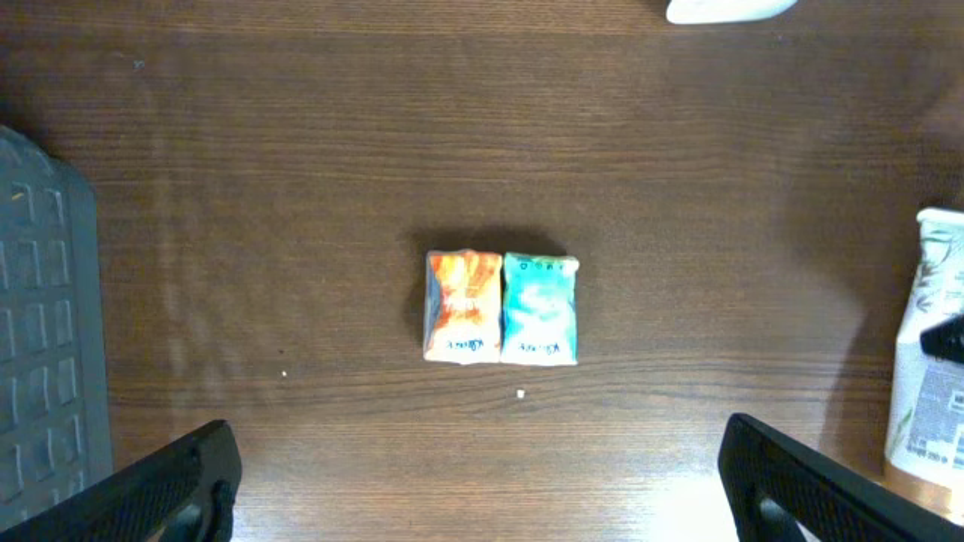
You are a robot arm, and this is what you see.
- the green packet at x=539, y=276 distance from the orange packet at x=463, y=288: 5.2 cm
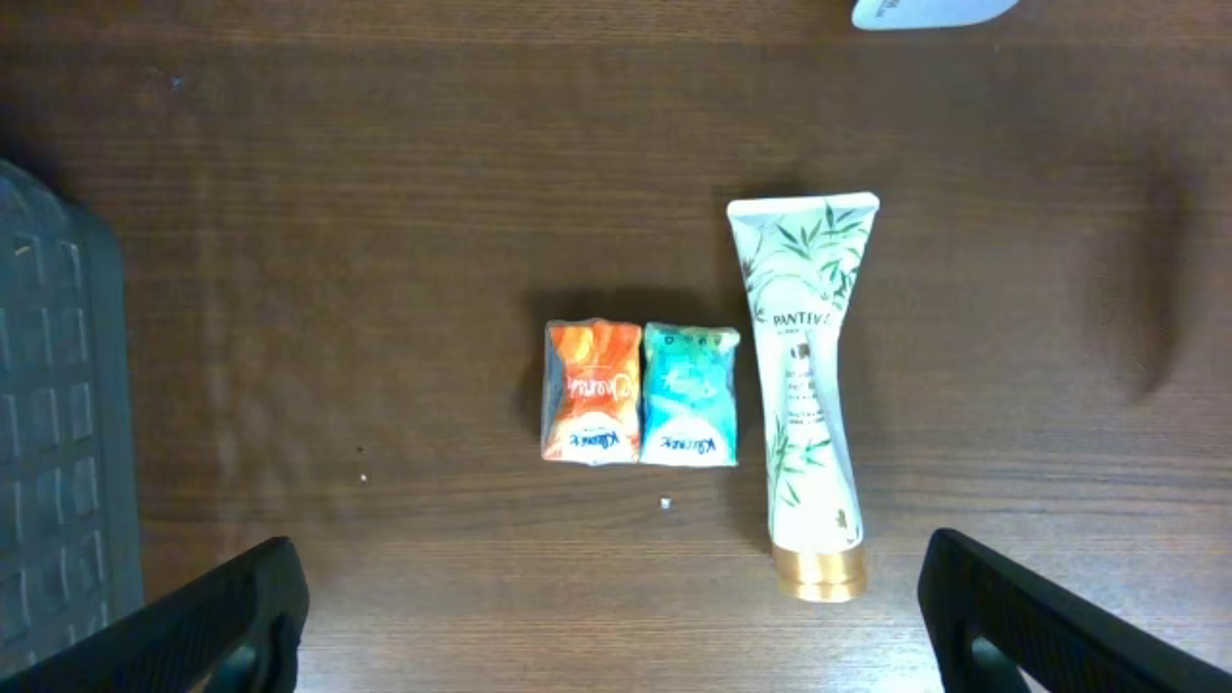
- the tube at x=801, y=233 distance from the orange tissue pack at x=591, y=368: 12.9 cm
